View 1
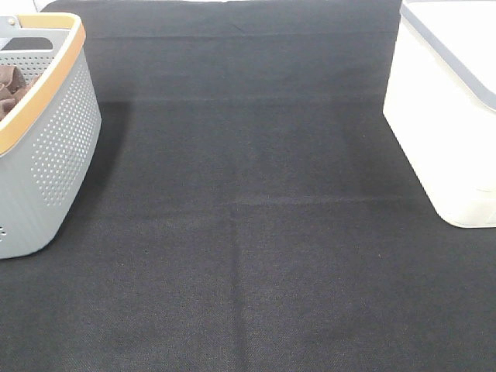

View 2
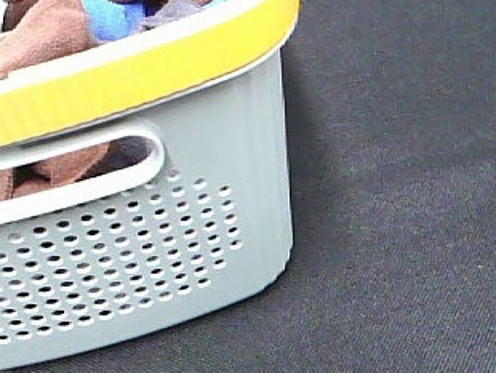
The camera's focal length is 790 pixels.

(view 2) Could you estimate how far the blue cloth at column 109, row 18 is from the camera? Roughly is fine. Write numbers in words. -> Five hundred thirty-four millimetres.
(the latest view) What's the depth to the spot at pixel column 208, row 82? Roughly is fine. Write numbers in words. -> Three hundred one millimetres.
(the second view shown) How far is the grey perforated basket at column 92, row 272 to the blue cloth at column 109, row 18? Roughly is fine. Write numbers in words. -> Two hundred twenty millimetres.
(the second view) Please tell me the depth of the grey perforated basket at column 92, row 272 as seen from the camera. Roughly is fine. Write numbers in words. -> Three hundred seventy-six millimetres.
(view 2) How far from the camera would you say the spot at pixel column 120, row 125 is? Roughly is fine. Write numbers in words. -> Three hundred eleven millimetres.
